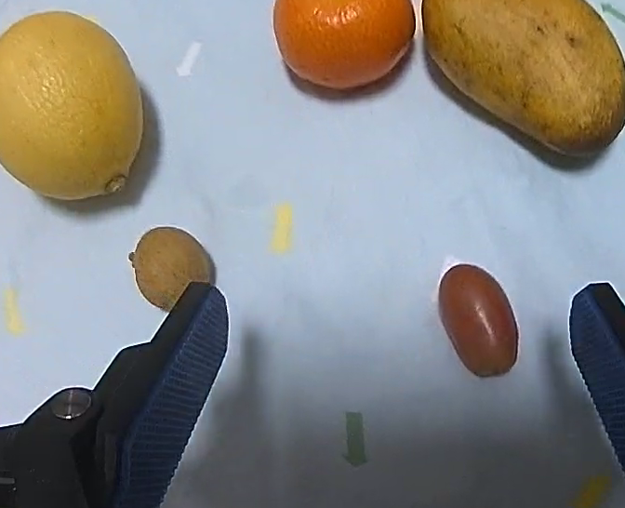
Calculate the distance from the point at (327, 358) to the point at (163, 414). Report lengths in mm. ~69 mm
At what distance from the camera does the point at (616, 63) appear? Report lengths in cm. ~14.1 cm
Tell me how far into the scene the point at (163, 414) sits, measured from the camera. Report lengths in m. ~0.093 m
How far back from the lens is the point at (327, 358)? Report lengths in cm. ~15.5 cm
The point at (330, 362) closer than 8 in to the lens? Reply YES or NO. YES
